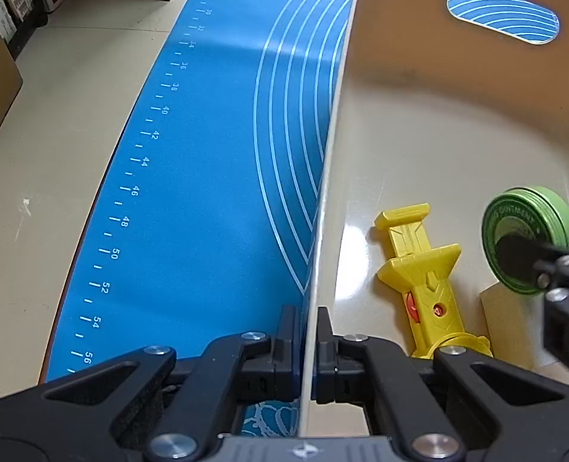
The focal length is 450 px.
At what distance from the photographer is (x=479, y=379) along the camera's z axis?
7.5 centimetres

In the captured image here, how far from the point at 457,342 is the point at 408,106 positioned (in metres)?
0.162

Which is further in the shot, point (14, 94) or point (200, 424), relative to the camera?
point (14, 94)

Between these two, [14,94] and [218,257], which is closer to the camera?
[218,257]

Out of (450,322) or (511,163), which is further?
(511,163)

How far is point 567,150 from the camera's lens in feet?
0.924

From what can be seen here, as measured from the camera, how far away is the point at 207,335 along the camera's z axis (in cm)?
22.3

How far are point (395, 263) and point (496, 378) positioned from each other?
144mm

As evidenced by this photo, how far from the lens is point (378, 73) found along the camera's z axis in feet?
0.944

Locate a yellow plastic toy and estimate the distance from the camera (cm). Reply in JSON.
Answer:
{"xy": [420, 274], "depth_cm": 22.1}

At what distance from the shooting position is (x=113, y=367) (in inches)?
3.25

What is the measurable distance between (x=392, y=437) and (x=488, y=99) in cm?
29.4

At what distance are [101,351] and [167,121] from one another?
14.4 cm

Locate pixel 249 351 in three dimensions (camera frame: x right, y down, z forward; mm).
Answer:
(-8, 28, 102)

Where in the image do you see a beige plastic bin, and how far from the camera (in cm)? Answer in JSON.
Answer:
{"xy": [426, 130], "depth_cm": 28.2}

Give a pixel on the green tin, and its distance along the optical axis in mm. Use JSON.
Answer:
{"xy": [528, 232], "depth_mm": 170}

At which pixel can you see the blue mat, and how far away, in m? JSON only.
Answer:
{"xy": [210, 154], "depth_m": 0.263}

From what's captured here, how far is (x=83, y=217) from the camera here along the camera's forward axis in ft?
2.349

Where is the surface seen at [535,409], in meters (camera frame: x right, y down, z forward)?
(0.042, 0.031, 0.063)

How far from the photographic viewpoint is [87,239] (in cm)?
23.7

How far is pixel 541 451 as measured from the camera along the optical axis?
0.053 m
